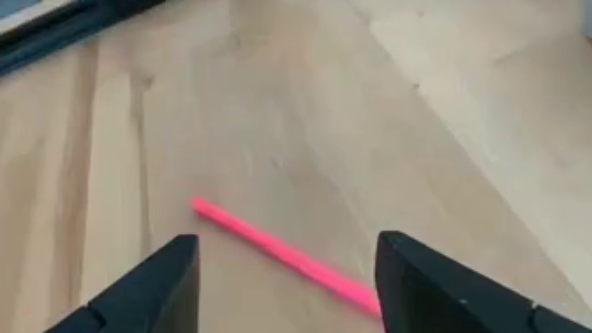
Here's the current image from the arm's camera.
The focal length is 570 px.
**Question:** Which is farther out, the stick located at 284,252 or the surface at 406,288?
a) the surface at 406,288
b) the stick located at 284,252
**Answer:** b) the stick located at 284,252

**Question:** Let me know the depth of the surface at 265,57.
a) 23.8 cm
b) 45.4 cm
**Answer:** b) 45.4 cm

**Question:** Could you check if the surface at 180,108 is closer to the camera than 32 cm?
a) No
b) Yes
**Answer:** a) No

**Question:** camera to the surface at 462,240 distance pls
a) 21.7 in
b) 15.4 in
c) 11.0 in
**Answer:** c) 11.0 in

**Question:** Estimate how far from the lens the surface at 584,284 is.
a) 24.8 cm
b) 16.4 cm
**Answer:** a) 24.8 cm

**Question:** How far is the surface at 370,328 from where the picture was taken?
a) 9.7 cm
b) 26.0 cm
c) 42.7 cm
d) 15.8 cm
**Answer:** b) 26.0 cm

